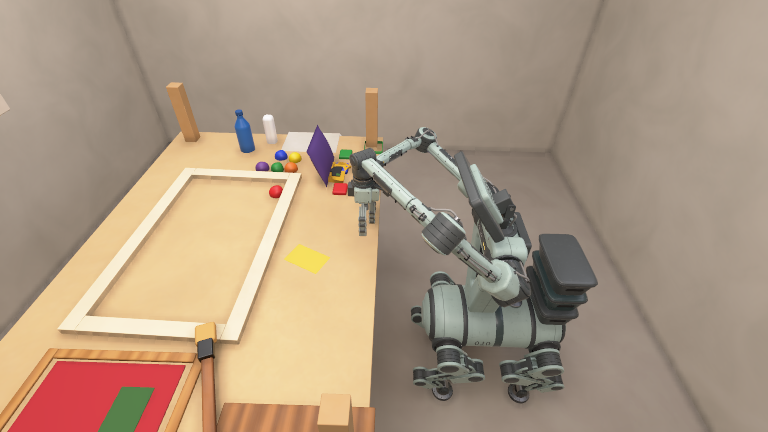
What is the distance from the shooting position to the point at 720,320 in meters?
1.599

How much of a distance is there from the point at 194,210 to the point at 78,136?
4.854 ft

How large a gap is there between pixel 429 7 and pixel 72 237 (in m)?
2.697

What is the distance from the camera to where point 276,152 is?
5.933 feet

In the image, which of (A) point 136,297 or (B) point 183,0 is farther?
(B) point 183,0

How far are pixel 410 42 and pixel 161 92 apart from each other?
1.984 m

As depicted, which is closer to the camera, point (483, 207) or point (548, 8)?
point (483, 207)

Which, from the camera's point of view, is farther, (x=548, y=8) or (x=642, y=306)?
(x=548, y=8)

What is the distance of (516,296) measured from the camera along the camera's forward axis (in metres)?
1.093

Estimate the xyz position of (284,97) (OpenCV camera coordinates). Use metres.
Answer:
(-0.786, -0.936, 3.047)

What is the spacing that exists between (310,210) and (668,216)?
5.718ft

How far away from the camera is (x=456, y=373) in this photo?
148.7 cm

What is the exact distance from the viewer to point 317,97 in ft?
9.976

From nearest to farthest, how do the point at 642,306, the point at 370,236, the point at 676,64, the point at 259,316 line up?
the point at 259,316
the point at 370,236
the point at 676,64
the point at 642,306

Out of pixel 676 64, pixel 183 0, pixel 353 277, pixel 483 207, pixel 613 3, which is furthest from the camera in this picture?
pixel 183 0

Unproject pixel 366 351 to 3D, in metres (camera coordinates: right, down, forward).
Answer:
(-0.049, 0.381, 1.084)

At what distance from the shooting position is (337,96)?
9.946 ft

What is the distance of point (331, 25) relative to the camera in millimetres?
2692

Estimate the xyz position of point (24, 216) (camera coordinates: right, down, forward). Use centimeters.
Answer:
(-189.1, 0.3, 203.0)

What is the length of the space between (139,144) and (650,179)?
3.425m

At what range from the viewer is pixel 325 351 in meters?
1.082

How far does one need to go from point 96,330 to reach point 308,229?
69.8cm

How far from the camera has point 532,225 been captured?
2605 millimetres
